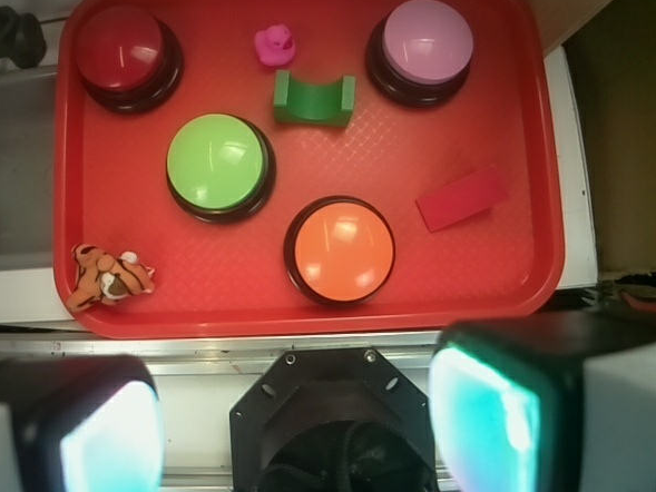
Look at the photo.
The pink button @ (426,42) appears at a camera distance of 10.8 inches.
For the green button @ (218,165) versus the red block @ (461,199), the deeper object is the red block.
Of the red tray @ (520,143) and the orange button @ (341,249), the camera is farther from the red tray.
